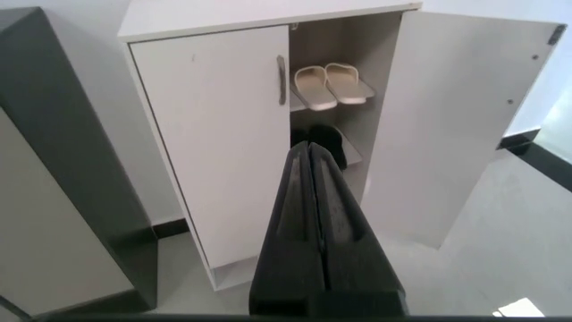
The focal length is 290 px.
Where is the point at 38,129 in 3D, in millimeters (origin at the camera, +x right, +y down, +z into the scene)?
(-437, -64, 504)

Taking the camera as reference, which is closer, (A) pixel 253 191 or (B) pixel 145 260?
(A) pixel 253 191

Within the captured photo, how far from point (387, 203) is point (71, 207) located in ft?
2.593

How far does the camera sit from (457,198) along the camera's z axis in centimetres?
75.2

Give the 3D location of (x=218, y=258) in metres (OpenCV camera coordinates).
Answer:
(-0.200, 0.277, 0.852)

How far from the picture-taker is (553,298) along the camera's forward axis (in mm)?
976

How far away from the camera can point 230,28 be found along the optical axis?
0.473m

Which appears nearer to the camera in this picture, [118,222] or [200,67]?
[200,67]

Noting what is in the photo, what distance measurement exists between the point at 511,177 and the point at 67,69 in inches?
67.73

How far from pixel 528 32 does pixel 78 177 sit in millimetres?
923

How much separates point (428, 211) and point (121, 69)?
2.955 ft

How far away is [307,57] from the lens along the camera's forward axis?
84.9 centimetres

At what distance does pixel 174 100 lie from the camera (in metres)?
0.517

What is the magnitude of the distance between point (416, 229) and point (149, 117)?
78.2 cm

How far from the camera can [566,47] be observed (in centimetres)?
119.8

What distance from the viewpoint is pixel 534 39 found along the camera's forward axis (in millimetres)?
515

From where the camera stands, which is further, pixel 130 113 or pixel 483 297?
pixel 483 297

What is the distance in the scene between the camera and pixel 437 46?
581 millimetres

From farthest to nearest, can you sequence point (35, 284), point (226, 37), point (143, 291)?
point (143, 291), point (35, 284), point (226, 37)

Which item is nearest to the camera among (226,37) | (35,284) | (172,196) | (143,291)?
(226,37)

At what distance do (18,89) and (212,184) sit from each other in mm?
376

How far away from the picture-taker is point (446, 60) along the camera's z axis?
0.588 meters

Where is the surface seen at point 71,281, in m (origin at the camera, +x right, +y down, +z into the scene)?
(-0.539, 0.292, 0.717)
